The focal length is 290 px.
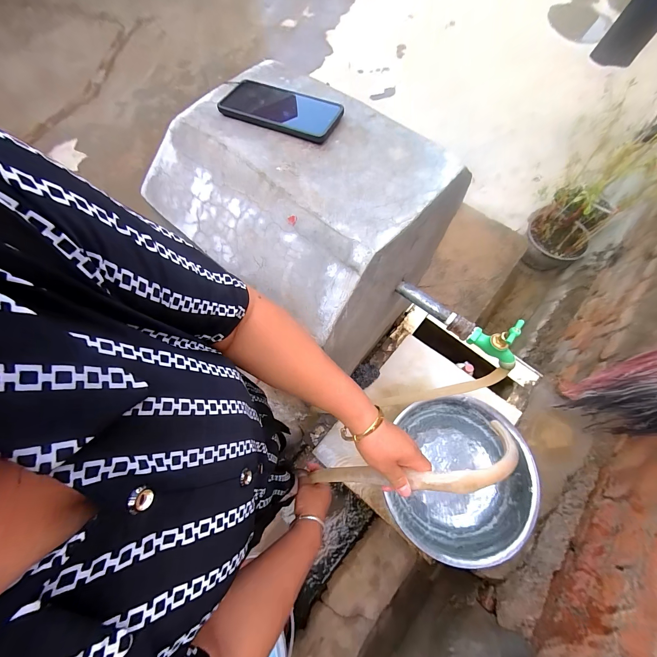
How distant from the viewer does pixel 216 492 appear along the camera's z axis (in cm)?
20.6

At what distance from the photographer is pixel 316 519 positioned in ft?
1.499

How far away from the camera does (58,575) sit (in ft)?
0.420

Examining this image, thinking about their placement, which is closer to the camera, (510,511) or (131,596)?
(131,596)

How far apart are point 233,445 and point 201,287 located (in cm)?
13.2

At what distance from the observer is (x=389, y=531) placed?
109.7 cm

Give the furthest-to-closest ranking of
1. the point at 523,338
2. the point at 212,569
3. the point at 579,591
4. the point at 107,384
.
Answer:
1. the point at 523,338
2. the point at 579,591
3. the point at 212,569
4. the point at 107,384

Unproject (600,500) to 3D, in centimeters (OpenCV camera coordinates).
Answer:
(63.3, 40.0, 68.4)

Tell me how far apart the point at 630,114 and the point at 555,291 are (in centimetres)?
87.3

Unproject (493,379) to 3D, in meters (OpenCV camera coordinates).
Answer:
(0.294, 0.092, 0.523)

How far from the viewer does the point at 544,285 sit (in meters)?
1.656

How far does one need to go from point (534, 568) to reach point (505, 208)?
72.84 inches

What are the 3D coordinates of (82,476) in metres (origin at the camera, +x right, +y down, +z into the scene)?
(-0.115, 0.069, 0.137)

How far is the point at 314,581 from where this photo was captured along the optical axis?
43.36 inches

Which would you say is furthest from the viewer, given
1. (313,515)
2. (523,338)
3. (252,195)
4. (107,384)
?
(523,338)

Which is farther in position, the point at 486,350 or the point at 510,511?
the point at 510,511

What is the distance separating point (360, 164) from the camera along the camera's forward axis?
386 millimetres

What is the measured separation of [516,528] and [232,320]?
2.459 feet

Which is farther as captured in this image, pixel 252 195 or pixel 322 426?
pixel 322 426

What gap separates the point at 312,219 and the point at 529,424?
839 mm

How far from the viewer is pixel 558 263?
1.628 metres

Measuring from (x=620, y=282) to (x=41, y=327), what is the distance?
172.6cm

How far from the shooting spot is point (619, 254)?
1440 mm
